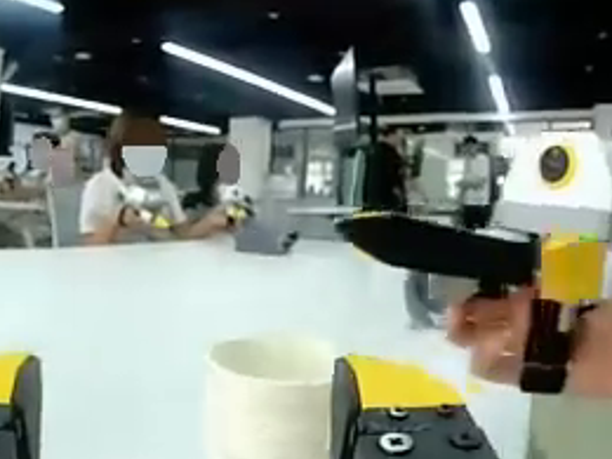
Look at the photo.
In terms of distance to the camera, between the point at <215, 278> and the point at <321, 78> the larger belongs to the point at <321, 78>.
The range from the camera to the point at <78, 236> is 68.5 inches.
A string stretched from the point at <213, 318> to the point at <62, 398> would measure 13.6 inches.
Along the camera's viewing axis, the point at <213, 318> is 28.5 inches out.
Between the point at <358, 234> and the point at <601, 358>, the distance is 7.2 inches.
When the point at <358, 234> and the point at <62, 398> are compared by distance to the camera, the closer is the point at <358, 234>.
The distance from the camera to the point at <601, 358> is 10.3 inches.
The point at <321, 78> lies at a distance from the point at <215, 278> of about 199.5 inches.
